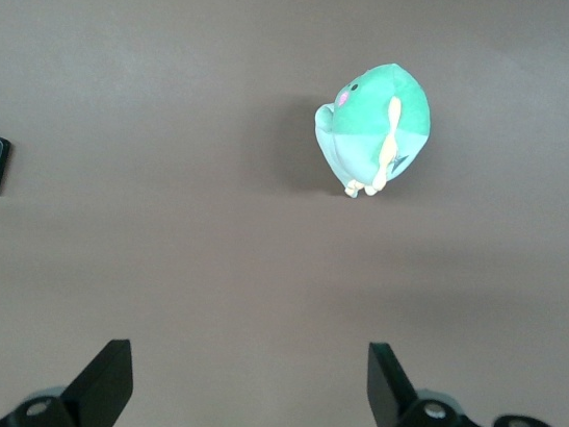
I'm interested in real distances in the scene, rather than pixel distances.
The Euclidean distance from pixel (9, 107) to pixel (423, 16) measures 603 mm.
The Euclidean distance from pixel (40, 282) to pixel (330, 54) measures 555 mm.
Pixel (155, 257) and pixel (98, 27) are 338 mm apart.
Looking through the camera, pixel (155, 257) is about 611 mm away.
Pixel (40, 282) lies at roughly 617 mm from the camera.
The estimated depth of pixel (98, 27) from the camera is 551 mm.
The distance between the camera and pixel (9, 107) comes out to 570 mm.
